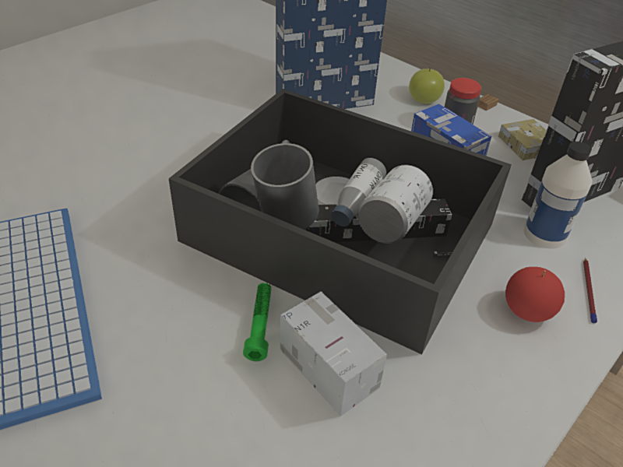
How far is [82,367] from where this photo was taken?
729mm

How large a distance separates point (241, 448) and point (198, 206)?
1.093ft

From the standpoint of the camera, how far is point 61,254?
868 millimetres

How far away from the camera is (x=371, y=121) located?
97.1cm

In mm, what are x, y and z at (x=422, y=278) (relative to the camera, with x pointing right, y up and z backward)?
(162, -65, -881)

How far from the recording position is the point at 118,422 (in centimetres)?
69.7

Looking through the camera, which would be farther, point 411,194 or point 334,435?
point 411,194

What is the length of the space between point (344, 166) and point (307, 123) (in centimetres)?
9.7

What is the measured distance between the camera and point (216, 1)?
1.60 metres

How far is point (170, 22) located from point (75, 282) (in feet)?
2.88

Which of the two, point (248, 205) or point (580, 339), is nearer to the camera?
point (580, 339)

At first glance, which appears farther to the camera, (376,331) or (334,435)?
(376,331)

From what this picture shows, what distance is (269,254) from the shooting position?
82.5 cm

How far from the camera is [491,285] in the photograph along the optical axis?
34.68 inches

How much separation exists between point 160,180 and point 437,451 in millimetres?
624

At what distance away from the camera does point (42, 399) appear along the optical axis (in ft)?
2.28

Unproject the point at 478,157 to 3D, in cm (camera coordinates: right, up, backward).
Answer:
(25.1, 11.4, -90.9)
